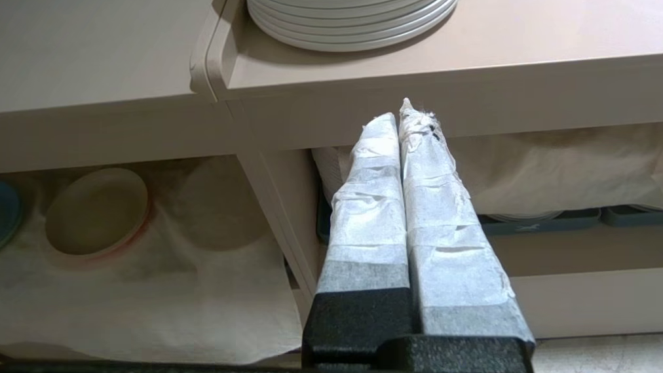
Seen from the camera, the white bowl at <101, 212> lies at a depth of 82.8 centimetres.
